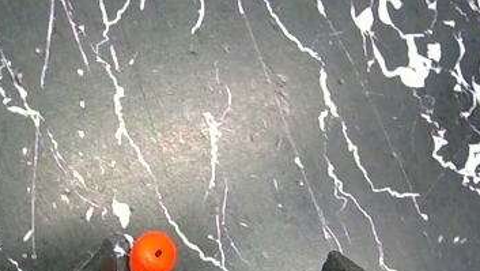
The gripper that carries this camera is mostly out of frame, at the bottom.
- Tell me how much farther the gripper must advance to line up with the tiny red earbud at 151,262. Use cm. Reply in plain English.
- Depth-wise, along the approach, the tiny red earbud at 151,262 lies in front of the fingers by 1.6 cm.
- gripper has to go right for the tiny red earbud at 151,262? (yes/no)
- No
